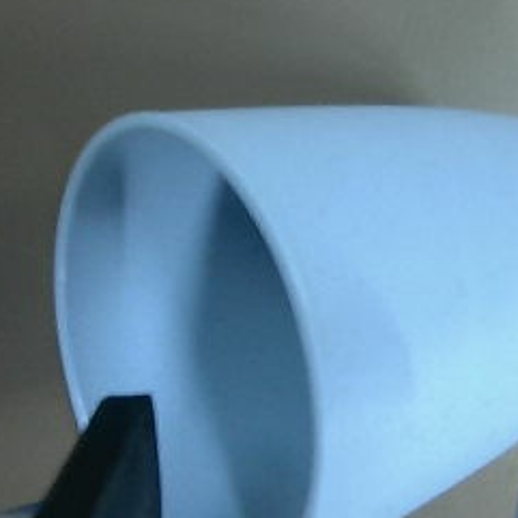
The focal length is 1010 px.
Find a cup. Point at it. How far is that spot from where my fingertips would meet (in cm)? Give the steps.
Where the fingertips would meet: pixel (455, 414), depth ≈ 15.9 cm
Cup: pixel (409, 306), depth ≈ 14.7 cm
Forward = object depth − fingertip depth = 14.7 − 15.9 = -1.2 cm
Right of the fingertips ≈ -0.8 cm
Down from the fingertips ≈ -1.9 cm
Total distance = √(forward² + right² + down²) = √((-1.2)² + (-0.8)² + (-1.9)²) = 2.4 cm
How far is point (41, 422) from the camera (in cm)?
19.8
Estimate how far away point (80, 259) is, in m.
0.176
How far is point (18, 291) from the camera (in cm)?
18.8
